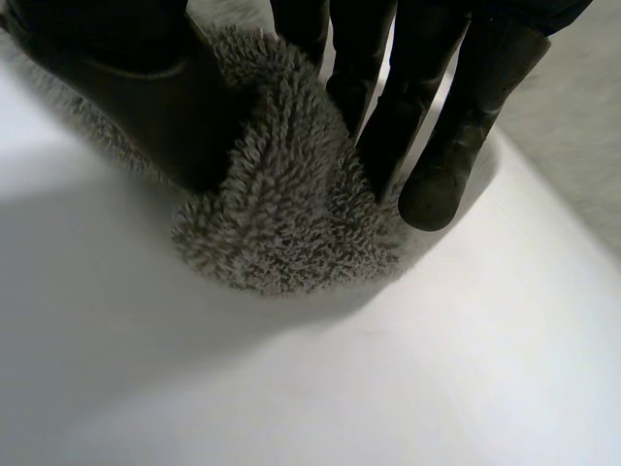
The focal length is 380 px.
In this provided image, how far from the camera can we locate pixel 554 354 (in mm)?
222

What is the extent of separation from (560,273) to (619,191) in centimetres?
31.4

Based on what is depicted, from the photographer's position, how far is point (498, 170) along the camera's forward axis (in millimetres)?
462

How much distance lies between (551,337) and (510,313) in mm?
45

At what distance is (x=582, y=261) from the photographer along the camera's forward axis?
16.38 inches

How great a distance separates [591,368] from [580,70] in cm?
45.4

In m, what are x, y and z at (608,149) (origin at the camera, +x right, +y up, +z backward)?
(0.420, 0.111, -0.527)

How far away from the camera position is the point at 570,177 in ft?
1.840

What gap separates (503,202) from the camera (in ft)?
1.277

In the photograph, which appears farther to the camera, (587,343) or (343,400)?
(587,343)

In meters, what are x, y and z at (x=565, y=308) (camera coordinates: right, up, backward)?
(0.191, -0.058, -0.281)

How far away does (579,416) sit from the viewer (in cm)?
20.1

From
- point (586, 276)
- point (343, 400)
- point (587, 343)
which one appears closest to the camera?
point (343, 400)

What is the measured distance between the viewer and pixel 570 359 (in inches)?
9.10

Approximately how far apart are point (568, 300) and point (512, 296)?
0.334 feet

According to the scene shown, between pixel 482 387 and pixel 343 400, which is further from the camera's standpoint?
pixel 482 387

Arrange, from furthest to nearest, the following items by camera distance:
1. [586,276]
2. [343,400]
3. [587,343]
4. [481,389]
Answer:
[586,276]
[587,343]
[481,389]
[343,400]

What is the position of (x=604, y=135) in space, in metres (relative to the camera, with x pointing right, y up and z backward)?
(0.412, 0.131, -0.525)

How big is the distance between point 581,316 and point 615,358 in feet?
0.123

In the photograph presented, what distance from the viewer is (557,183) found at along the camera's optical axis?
0.572 m

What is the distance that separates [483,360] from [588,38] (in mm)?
546

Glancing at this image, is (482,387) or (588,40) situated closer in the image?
(482,387)

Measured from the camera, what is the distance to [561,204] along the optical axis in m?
0.565
